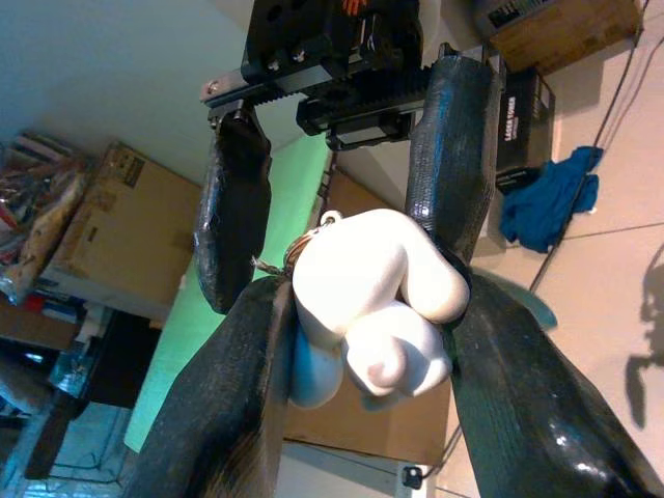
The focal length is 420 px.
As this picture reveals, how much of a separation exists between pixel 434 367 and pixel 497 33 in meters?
1.215

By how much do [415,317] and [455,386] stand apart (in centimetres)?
1.6

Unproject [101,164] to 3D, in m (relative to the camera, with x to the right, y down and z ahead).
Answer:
(-0.534, -0.194, 0.956)

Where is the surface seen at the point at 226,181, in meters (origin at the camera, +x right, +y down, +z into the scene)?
(-0.040, -0.025, 0.153)

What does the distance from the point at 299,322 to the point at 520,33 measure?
4.092 feet

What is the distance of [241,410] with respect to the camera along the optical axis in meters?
0.060

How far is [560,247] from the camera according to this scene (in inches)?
37.19

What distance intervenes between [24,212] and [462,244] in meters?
1.083

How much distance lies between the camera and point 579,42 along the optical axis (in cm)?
108.4

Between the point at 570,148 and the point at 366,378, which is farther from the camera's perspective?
the point at 570,148

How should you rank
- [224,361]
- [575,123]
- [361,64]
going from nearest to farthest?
[224,361]
[361,64]
[575,123]

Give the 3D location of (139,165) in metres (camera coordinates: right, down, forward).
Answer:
(-0.462, -0.198, 0.990)

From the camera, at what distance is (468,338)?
77mm

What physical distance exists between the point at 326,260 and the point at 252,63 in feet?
0.269

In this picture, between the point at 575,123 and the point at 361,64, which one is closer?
the point at 361,64

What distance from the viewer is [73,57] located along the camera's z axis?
0.792 m

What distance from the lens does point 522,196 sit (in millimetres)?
1023

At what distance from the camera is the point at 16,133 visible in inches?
40.11

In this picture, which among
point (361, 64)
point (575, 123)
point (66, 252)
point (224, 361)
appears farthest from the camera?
point (575, 123)

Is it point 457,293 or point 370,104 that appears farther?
point 370,104

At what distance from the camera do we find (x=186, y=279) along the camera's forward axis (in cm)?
95.5

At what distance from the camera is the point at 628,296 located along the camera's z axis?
811 mm

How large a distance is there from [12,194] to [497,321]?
112.4 centimetres
